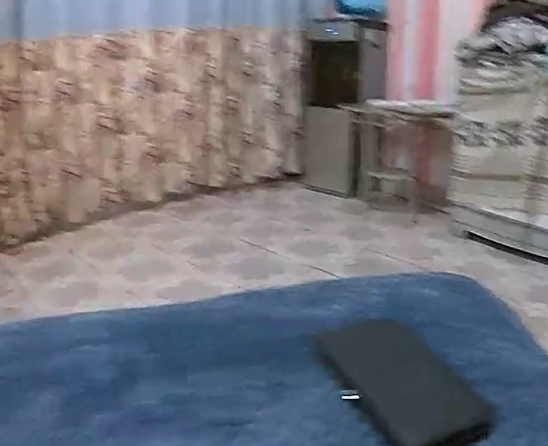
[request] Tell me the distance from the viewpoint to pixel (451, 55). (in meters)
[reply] 2.618
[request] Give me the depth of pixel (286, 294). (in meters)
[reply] 0.511
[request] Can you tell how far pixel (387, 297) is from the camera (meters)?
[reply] 0.499
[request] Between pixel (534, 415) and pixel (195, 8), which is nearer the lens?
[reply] pixel (534, 415)
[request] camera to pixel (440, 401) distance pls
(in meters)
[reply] 0.336
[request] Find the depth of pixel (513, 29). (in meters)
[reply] 1.844
